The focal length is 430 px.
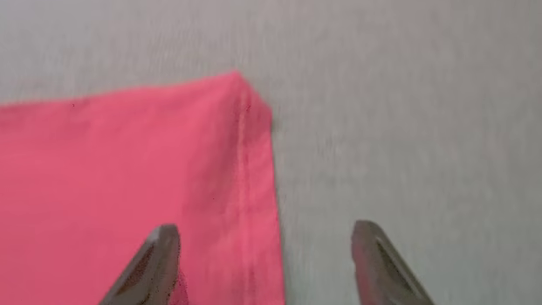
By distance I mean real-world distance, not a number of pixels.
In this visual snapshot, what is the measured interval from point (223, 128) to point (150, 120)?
4.0cm

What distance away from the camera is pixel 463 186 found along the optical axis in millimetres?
195

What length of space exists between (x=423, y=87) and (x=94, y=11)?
0.757 feet

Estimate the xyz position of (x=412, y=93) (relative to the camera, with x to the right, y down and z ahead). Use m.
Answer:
(0.074, -0.031, 0.233)

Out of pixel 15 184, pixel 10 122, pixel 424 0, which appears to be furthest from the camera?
pixel 424 0

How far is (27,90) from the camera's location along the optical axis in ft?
0.856

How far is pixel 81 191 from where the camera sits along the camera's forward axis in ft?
0.670

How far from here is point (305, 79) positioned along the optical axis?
0.805 ft

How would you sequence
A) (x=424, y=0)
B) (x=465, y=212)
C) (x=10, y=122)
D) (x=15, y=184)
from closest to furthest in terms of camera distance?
(x=465, y=212), (x=15, y=184), (x=10, y=122), (x=424, y=0)

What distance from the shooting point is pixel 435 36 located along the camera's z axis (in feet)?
0.859

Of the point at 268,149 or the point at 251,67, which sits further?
the point at 251,67

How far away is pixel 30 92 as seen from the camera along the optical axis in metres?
0.259

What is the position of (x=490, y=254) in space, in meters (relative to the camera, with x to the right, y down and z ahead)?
(0.090, 0.042, 0.175)

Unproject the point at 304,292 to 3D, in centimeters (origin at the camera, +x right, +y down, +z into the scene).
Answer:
(1.4, 5.7, 17.1)

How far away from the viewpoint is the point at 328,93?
23.7 cm

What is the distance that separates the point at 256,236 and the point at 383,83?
113mm

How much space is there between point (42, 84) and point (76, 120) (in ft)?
0.162

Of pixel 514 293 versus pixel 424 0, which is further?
pixel 424 0

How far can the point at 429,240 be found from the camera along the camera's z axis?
18.0cm

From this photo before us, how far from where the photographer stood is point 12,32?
12.13 inches

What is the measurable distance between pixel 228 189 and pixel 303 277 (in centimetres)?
5.4

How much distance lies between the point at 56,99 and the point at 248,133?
121 mm

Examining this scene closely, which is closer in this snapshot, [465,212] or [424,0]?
[465,212]
